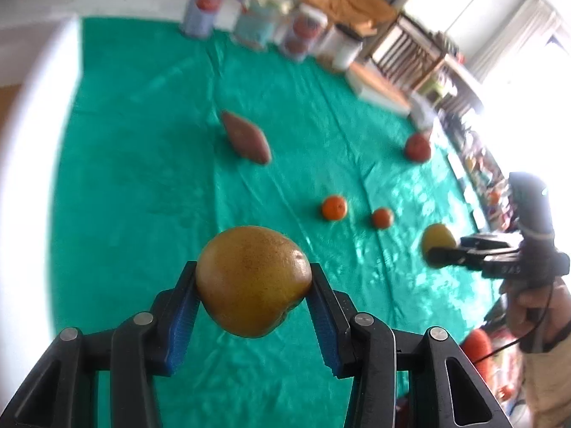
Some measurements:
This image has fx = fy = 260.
Question: Counting pixel rows from the top of the image, which of the brownish-yellow pear or the sweet potato has the higher row index? Format: JSON
Answer: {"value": "the brownish-yellow pear"}

Question: If the sweet potato gets picked up only if it is not farther from the camera than the brownish-yellow pear, does the sweet potato get picked up? Format: JSON
Answer: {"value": "no"}

Question: Would swinging the camera right bring the flat box @ x=378, y=91 closer to the middle of the image? Format: JSON
Answer: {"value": "yes"}

Question: If each object's y is its pixel distance from the top edge of the image, which is nearer zero, the sweet potato or the brownish-yellow pear? Format: JSON
Answer: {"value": "the sweet potato"}

Question: If arms enter from the left and right edges of the photo and the nearer arm always does the grasp, should the left arm take the flat box @ x=378, y=91? Format: JSON
Answer: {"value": "no"}

Question: Would the brownish-yellow pear need a longer hook than the sweet potato to pull it in to the camera? Format: JSON
Answer: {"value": "no"}

